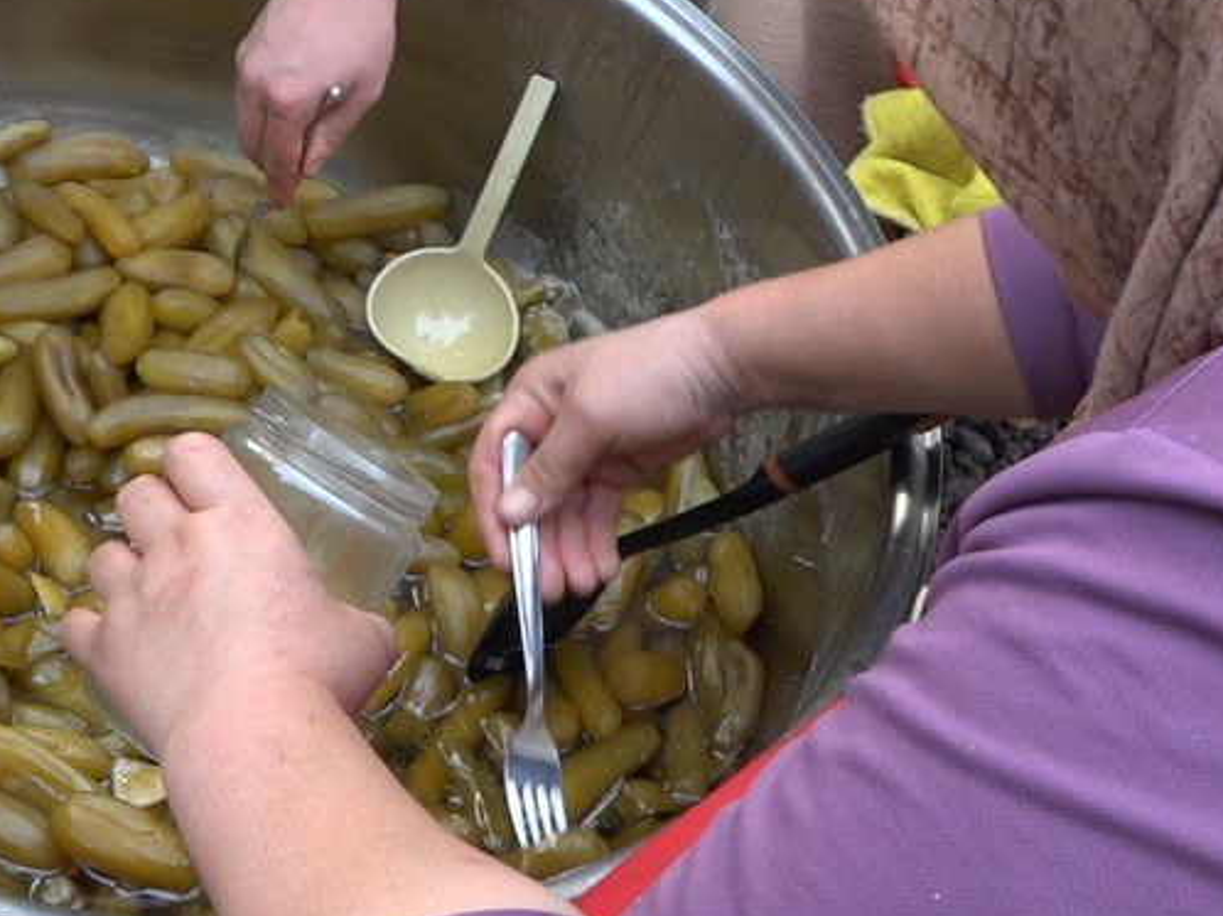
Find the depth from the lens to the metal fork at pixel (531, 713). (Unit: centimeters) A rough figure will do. It's about 122 centimeters away.
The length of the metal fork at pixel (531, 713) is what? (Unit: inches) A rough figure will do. It's about 7 inches long.
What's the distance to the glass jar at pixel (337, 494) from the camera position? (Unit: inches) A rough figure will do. The glass jar at pixel (337, 494) sits about 50 inches away.
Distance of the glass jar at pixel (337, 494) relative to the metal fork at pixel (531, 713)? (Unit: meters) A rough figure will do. I get 0.13 meters.
